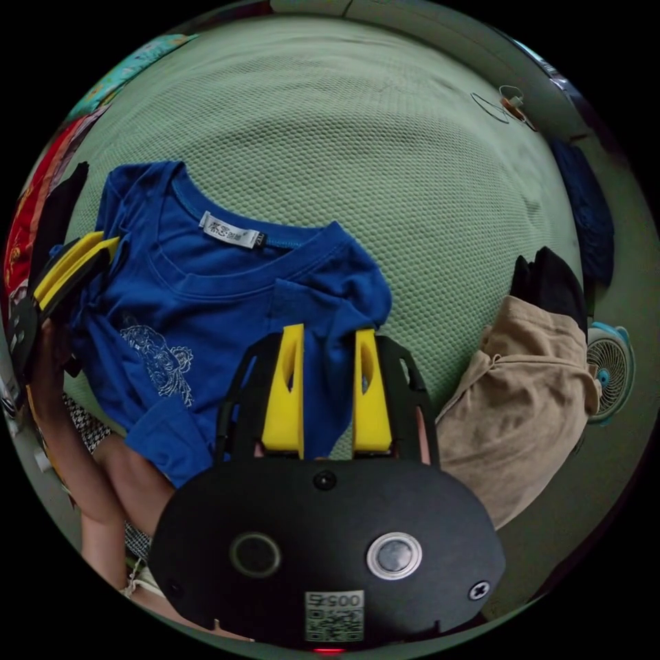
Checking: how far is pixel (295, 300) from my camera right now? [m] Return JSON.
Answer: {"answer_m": 0.20}
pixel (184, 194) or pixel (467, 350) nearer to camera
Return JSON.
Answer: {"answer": "pixel (184, 194)"}
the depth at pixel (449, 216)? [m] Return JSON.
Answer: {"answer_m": 0.21}
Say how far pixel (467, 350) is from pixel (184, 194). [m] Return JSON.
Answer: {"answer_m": 0.45}
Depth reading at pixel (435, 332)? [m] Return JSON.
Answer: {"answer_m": 0.23}
